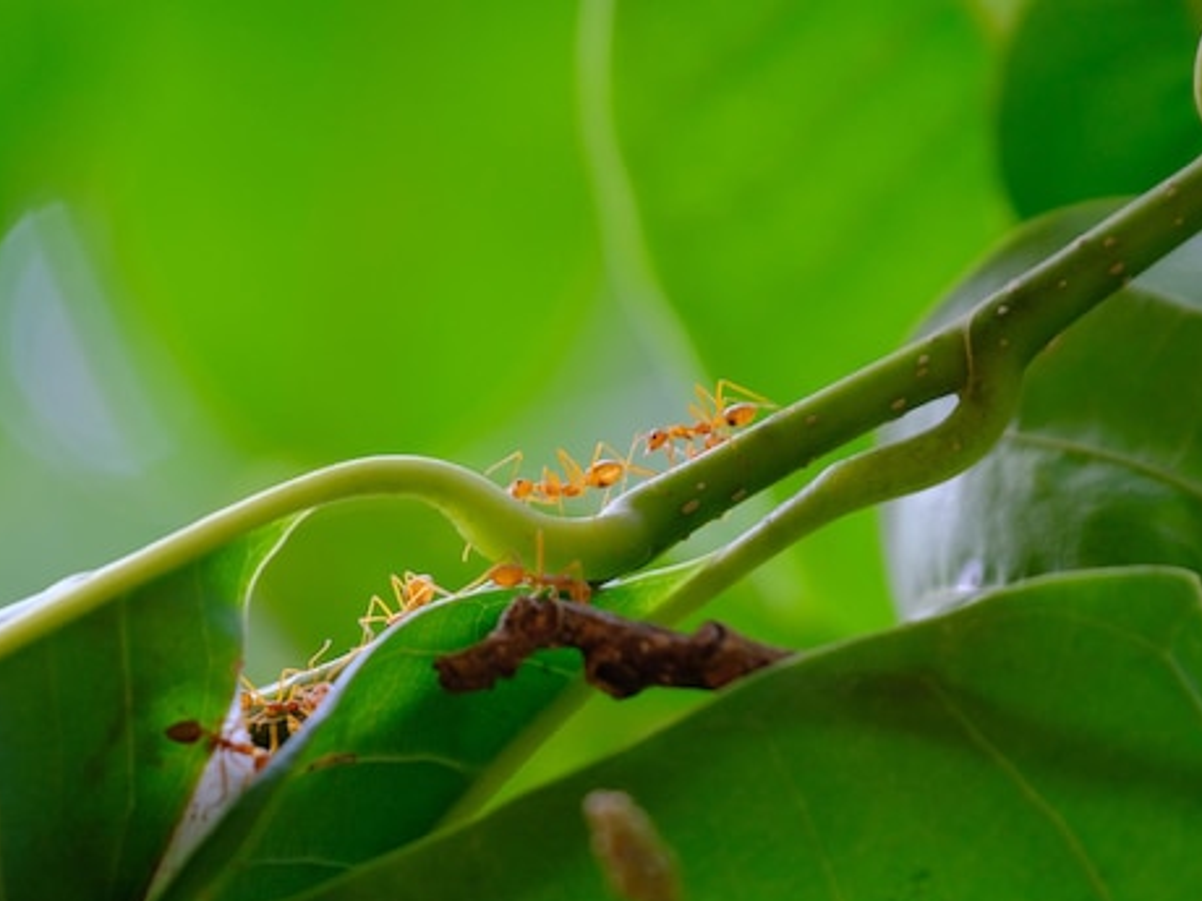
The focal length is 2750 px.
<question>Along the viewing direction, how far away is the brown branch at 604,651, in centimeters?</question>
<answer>15.0 cm.</answer>
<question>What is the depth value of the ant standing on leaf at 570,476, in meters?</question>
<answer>0.221 m.</answer>
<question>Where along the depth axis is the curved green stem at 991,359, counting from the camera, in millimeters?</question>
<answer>161 mm.</answer>
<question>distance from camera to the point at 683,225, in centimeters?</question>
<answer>23.1 cm.</answer>
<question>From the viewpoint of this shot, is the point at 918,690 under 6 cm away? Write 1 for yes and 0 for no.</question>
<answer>0</answer>
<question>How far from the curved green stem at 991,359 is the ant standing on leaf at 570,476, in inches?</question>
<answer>2.5 in.</answer>
